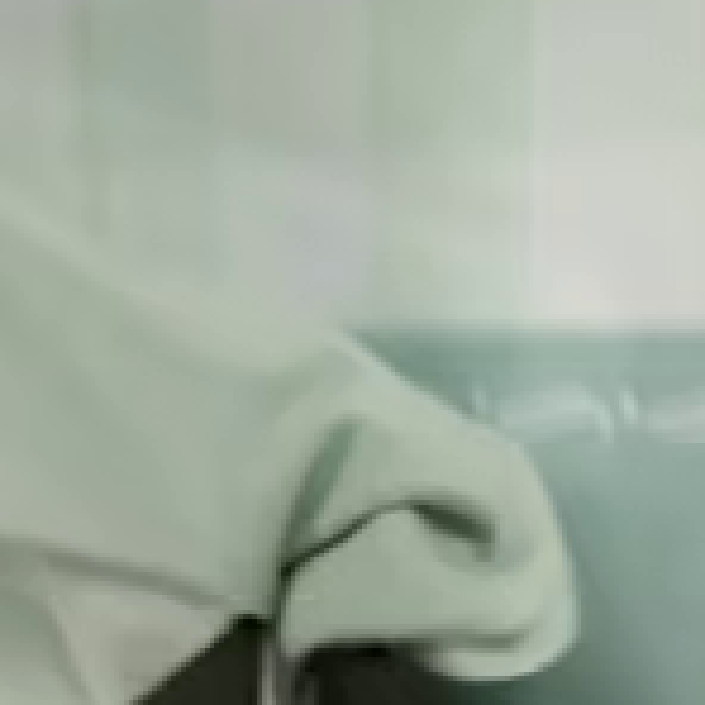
Work out how far the spot at pixel column 292, row 116 is from the camera's viewpoint. Answer in a sentence. The camera is 0.284 m from the spot at pixel column 292, row 116.
Okay, how far behind the spot at pixel column 254, row 669 does the spot at pixel column 402, row 221 sit? Tell me briefly. Looks like 0.117 m.
Of the spot at pixel column 316, row 645 and the spot at pixel column 345, row 130, which has the smaller depth? Tell me briefly. Closer: the spot at pixel column 316, row 645
Taking depth into account, what's the distance between the spot at pixel column 292, row 116 and the spot at pixel column 402, row 221? Tell me briefly. About 0.039 m, straight-line.
How far away does the spot at pixel column 2, row 54 sit from the point where this was shot? Tell me briefly. Around 0.303 m.
